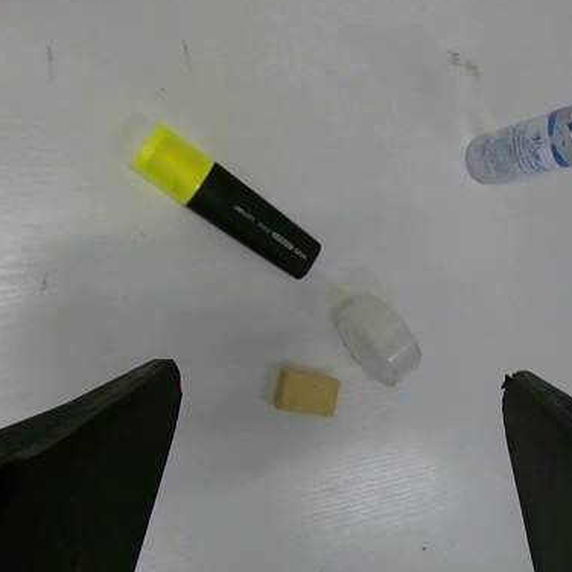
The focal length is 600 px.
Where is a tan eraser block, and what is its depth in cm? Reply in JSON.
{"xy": [303, 391], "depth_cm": 32.9}
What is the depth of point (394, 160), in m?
0.36
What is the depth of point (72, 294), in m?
0.28
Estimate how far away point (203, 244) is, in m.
0.31
